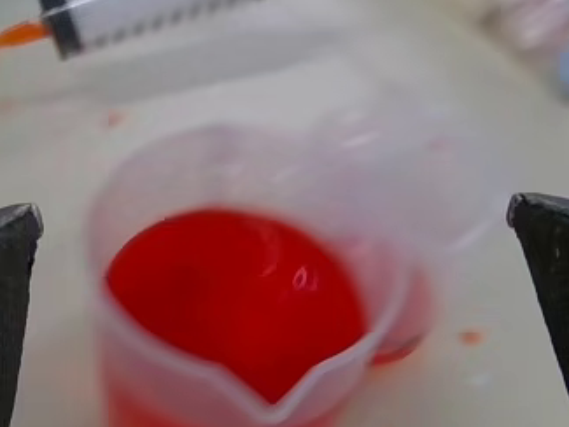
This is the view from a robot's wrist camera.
**Which of the spot at pixel x=503, y=37 and the spot at pixel x=305, y=270 is at the greater distance from the camera?**
The spot at pixel x=503, y=37.

**Which of the spot at pixel x=555, y=48 and the spot at pixel x=25, y=231 is at the greater distance from the camera?**
The spot at pixel x=555, y=48.

**Not the pixel distance, the real one: how far is the spot at pixel x=305, y=270 from the spot at pixel x=403, y=419? No need to be exact.**
7 centimetres.

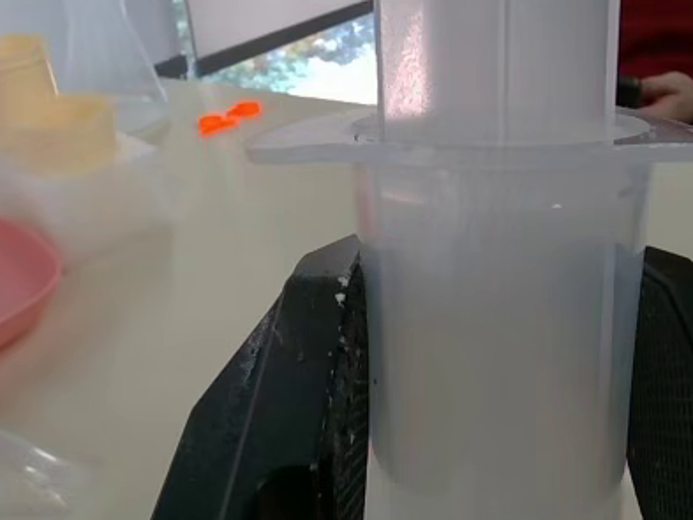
**Which of the spot at pixel x=78, y=457 and the spot at pixel x=611, y=173 is at the greater distance from the camera?**
The spot at pixel x=78, y=457.

**Which of the spot at pixel x=614, y=191 and the spot at pixel x=30, y=344 is at the greater distance from the camera?**
The spot at pixel x=30, y=344.

**Not the pixel distance, the real one: how far is the spot at pixel x=482, y=141 from the spot at pixel x=522, y=339? No need to be exact.**
2 centimetres.

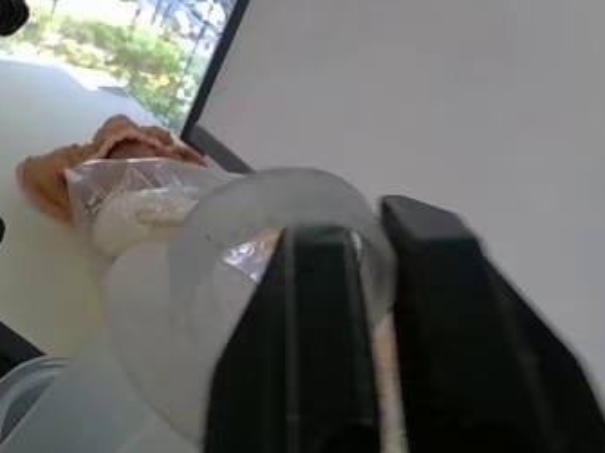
**Which of the spot at pixel x=578, y=239 and the spot at pixel x=125, y=266 is at the greater distance from the camera?**
The spot at pixel x=578, y=239.

**Which of the spot at pixel x=284, y=4 and the spot at pixel x=432, y=240 is at the greater distance from the camera?**
The spot at pixel x=284, y=4.

**Not the pixel distance, the real one: how far is the spot at pixel x=396, y=228 from the spot at pixel x=394, y=150? No need to be exact.**
63 centimetres.

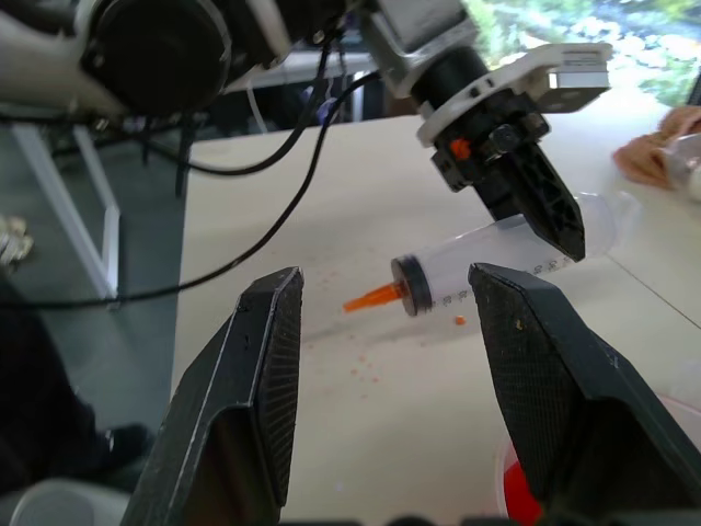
**Which of the spot at pixel x=648, y=282 and the spot at pixel x=340, y=19 is at the greater distance from the camera?**
The spot at pixel x=648, y=282.

**Which of the spot at pixel x=179, y=22 and the spot at pixel x=679, y=185 is at the greater distance from the camera?**
The spot at pixel x=679, y=185.

**Not the pixel distance, the real one: how far is the spot at pixel x=340, y=19 from the spot at pixel x=562, y=313? No need to be exact.**
21 centimetres.

